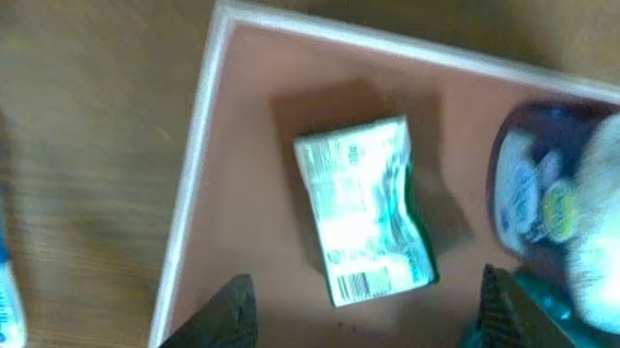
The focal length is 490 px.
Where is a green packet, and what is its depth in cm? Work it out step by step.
Pixel: (352, 160)
Endpoints: (349, 128), (383, 295)
Apparent size = √((383 - 349)² + (295 - 128)²) = 170 px
Physical size ≈ 8.6 cm
Depth = focal length · physical size / apparent size = 490 · 8.6 / 170 = 24.8 cm
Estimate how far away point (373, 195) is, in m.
0.24
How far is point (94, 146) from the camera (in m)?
0.26
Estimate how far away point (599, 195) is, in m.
0.17
